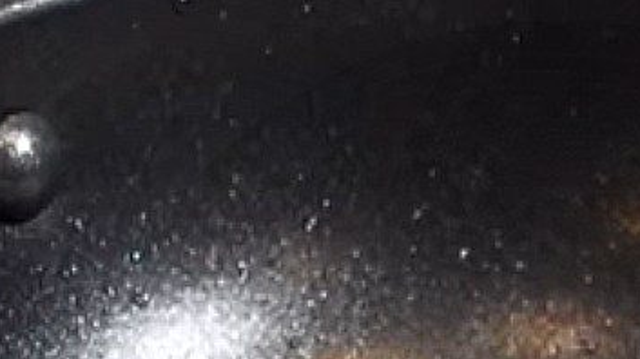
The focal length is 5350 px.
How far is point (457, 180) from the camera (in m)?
0.85
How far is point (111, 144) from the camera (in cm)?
83.0
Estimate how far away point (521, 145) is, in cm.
85.3
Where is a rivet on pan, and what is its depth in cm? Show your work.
Pixel: (19, 167)
Endpoints: (8, 220), (31, 111)
Span in pixels = √((31 - 8)² + (220 - 111)²) = 111 px
True span ≈ 1.7 cm
Depth = focal length · true span / span in pixels = 5350 · 1.7 / 111 = 81.9 cm
